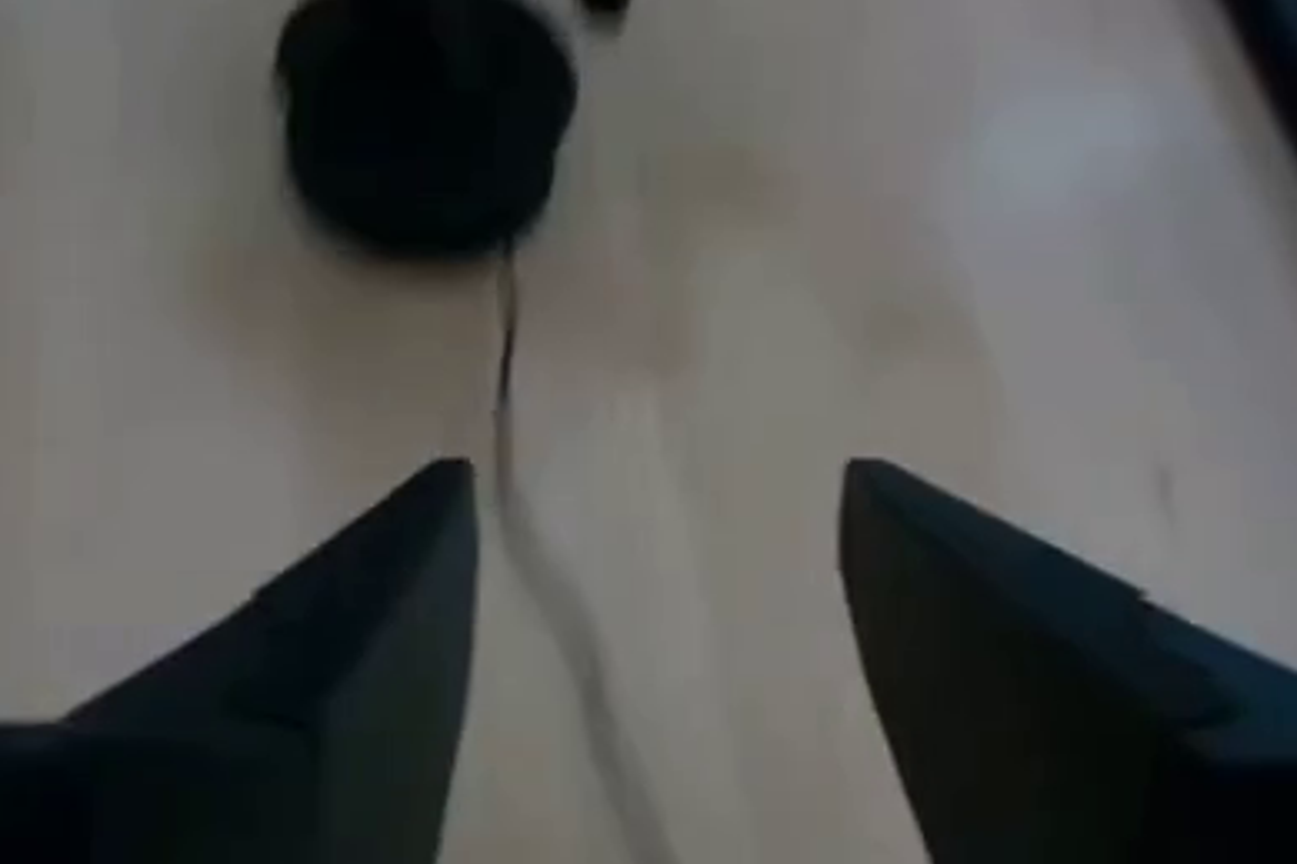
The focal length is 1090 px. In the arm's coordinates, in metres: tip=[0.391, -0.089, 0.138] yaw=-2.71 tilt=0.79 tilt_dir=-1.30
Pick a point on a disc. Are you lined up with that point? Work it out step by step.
Disc: at (425, 115)
Going straight down, the gripper lands at: (510, 663)
Gap right in the picture ≈ -0.025 m
Gap up in the picture ≈ 0.125 m
Picture right, in the arm's axes = (cos(yaw), sin(yaw)) = (cos(-2.71), sin(-2.71)) = (-0.908, -0.418)
Picture up, in the arm's axes = (-sin(yaw), cos(yaw)) = (0.418, -0.908)
Move = gap right × picture right + gap up × picture up = -0.025 × (-0.908, -0.418) + 0.125 × (0.418, -0.908) = (0.075, -0.103) m
Goal = tip + move = (0.391, -0.089) + (0.075, -0.103) = (0.466, -0.192) m
Length of the move = √(0.075² + (-0.103)²) = 0.127 m
Lined up (within 0.02 m)? 0.127 ≥ 0.02, so no
